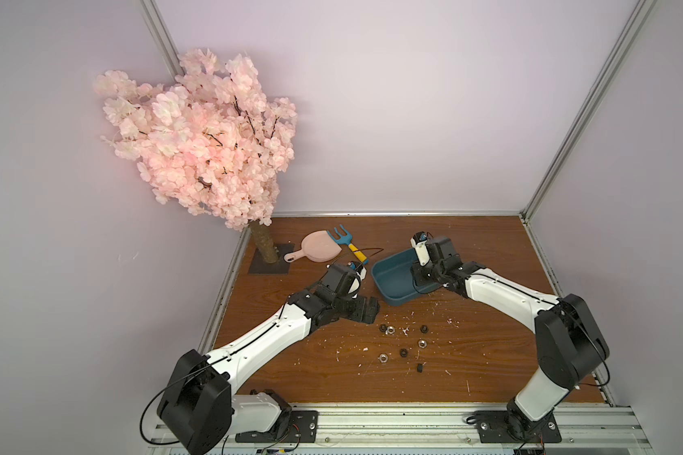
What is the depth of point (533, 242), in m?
1.19
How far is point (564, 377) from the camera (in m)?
0.47
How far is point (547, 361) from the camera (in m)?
0.48
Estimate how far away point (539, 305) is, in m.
0.51
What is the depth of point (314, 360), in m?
0.86
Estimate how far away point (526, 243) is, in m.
1.14
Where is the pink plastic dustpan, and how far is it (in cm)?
(317, 246), 113.5 cm
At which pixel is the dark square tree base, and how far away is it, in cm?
(281, 266), 107.3 cm
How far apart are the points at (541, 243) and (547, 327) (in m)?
0.85
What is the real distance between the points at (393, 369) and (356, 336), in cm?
14.6
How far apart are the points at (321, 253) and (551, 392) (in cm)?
79.9
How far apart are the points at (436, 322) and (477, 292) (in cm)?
35.2
